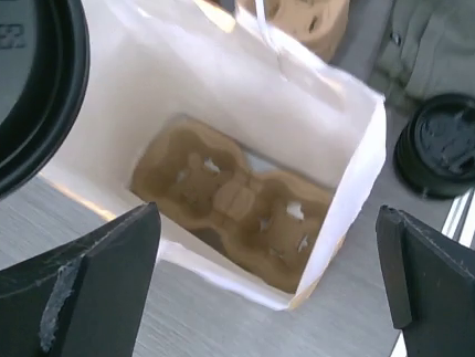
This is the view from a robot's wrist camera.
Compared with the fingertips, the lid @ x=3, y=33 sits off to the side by 0.055 metres to the left.
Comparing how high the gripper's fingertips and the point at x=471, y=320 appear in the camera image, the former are higher.
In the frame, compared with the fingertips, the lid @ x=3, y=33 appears higher.
